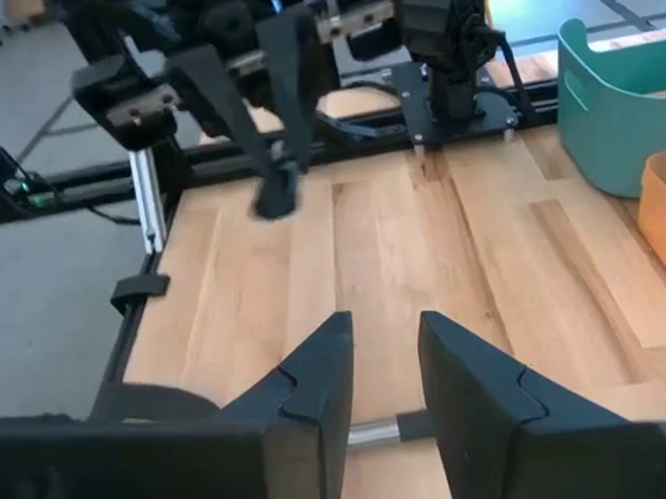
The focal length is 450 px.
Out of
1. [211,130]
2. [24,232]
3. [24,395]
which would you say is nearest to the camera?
[211,130]

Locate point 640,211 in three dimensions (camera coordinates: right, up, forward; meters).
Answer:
(0.275, 0.034, 0.388)

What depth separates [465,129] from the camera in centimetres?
52.1

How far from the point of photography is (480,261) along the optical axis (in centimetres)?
41.2

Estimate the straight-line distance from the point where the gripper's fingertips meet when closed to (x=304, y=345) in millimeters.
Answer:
31

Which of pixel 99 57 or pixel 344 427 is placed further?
pixel 99 57

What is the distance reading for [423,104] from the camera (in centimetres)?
57.1

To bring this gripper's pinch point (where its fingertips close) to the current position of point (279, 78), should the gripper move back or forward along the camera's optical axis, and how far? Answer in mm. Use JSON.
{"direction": "forward", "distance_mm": 116}

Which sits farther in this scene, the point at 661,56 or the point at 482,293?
the point at 661,56

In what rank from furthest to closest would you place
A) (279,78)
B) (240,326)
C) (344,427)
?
(240,326) → (279,78) → (344,427)

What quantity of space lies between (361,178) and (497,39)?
0.208m

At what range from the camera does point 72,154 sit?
2.603m

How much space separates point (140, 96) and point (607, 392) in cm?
35.9

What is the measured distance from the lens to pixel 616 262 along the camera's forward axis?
0.380m

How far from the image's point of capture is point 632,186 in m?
0.405

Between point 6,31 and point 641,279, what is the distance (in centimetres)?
591.6

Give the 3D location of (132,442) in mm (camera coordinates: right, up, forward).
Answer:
(-15, -15, 35)

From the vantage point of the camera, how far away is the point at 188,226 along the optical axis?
0.540 meters

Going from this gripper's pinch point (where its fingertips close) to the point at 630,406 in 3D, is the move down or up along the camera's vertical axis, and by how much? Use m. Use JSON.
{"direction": "down", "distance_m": 0.089}

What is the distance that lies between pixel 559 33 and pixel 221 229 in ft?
1.346

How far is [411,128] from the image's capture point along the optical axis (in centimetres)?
54.1

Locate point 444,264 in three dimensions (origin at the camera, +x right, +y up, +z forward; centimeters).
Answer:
(10.5, -1.4, 42.0)

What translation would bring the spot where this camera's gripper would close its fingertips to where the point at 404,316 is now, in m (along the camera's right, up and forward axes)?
(0.048, -0.039, 0.280)

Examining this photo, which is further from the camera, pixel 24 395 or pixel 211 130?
pixel 24 395

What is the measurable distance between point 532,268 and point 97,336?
1.556 metres

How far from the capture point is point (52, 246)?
199.3cm

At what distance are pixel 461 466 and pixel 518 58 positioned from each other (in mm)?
690
